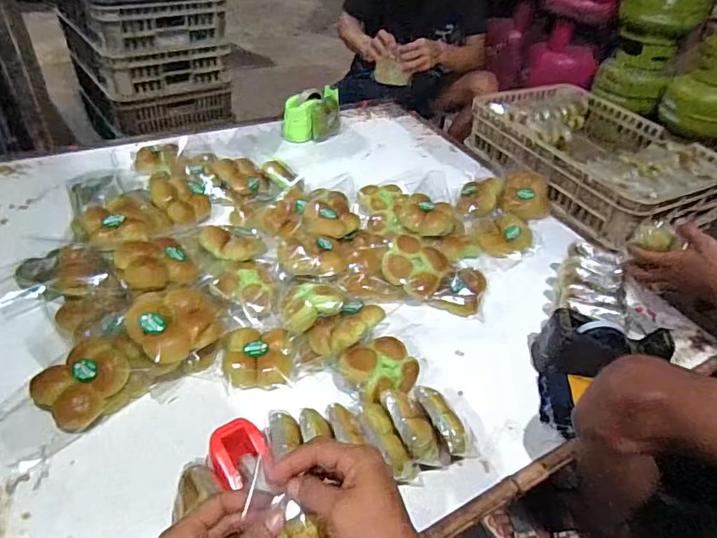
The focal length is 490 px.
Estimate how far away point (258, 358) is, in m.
0.765
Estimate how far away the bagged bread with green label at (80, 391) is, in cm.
71.2
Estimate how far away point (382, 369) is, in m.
0.754
